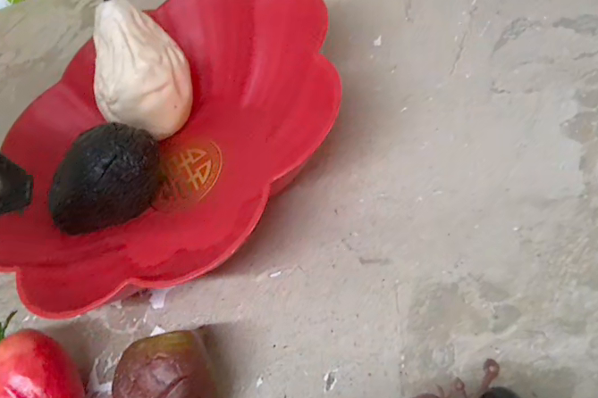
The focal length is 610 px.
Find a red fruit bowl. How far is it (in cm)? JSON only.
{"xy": [264, 80], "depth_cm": 40.8}
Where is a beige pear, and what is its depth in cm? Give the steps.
Position in the image: (138, 58)
Opposite edges: (95, 69), (189, 69)
Span in the image = 189 − 95 = 94 px
Real span ≈ 6.3 cm
Depth = focal length × real span / span in the image = 610 × 6.3 / 94 = 40.9 cm
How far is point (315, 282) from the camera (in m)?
0.325
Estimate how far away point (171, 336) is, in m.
0.289
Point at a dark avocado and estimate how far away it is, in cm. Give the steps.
Position in the image: (103, 192)
Opposite edges: (50, 189), (159, 162)
Span in the image = √((159 − 50)² + (189 − 162)²) = 112 px
Real span ≈ 7.2 cm
Depth = focal length × real span / span in the image = 610 × 7.2 / 112 = 39.2 cm
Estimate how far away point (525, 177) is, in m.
0.305
